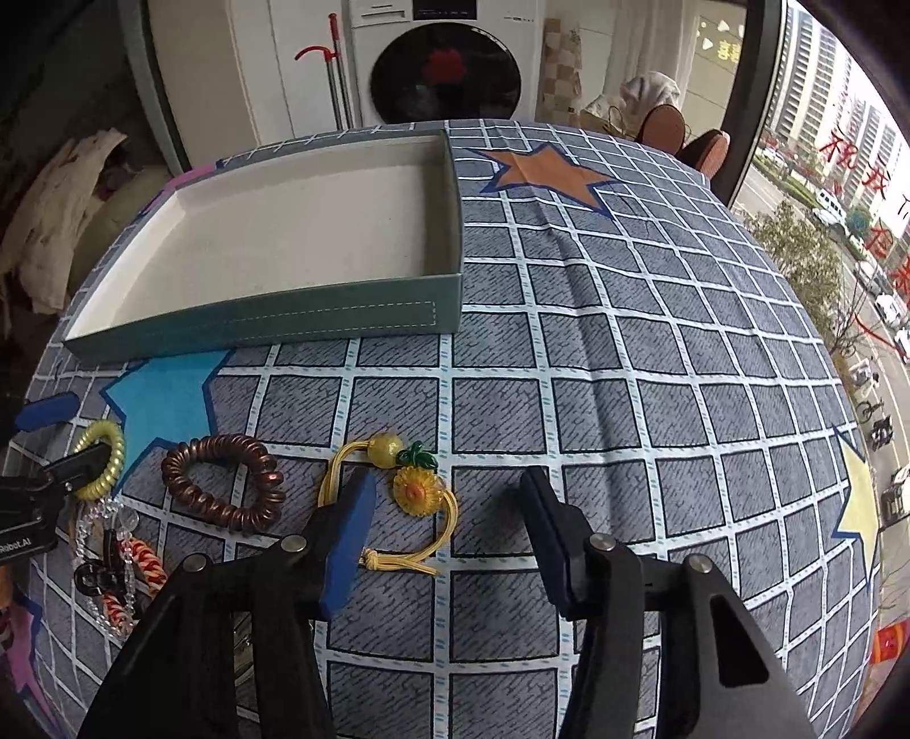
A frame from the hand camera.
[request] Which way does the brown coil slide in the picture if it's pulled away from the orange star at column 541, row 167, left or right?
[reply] left
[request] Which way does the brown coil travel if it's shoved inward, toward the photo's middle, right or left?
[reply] right
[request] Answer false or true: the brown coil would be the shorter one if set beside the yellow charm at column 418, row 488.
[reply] false
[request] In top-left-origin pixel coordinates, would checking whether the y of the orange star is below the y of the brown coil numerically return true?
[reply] yes
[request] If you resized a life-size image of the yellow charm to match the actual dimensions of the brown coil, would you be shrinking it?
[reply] no
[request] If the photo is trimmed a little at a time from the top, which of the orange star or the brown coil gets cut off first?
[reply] the orange star
